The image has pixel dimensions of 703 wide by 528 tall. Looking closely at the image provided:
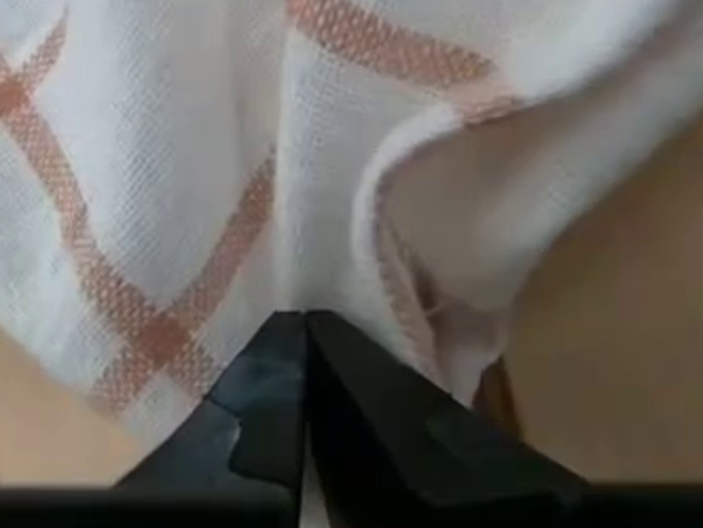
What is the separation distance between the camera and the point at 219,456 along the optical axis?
61 mm

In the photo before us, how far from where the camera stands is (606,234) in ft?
0.324

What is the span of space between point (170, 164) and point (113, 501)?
8.0cm

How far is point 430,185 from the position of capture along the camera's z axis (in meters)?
0.097

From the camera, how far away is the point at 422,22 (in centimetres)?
9.2

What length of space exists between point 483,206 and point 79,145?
0.220 ft

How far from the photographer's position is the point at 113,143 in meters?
0.106

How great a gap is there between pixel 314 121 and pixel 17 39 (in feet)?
0.216

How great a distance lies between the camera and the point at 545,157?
0.307 feet

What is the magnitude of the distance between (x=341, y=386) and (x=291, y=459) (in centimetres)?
2.2

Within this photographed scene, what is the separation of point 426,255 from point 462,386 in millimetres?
20

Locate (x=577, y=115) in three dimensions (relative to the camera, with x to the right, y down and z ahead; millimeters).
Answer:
(28, -19, 91)

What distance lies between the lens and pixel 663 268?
0.316ft

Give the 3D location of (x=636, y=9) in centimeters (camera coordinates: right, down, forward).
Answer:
(3.3, -3.0, 8.4)

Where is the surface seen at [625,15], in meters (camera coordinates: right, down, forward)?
(0.032, -0.029, 0.085)

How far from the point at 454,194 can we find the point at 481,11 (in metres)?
0.024

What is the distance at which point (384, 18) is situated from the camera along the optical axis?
0.092 metres

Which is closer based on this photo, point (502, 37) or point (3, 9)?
point (502, 37)

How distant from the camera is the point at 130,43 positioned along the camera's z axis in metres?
0.104
